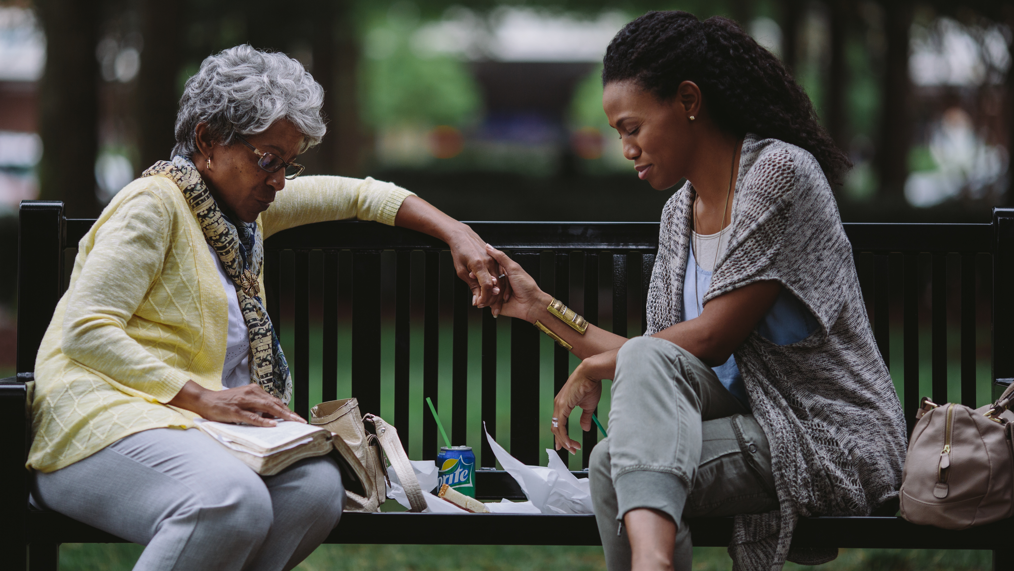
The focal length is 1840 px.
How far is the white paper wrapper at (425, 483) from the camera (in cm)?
596.5
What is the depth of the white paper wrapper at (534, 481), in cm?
553.5
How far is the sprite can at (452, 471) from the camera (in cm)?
573.8
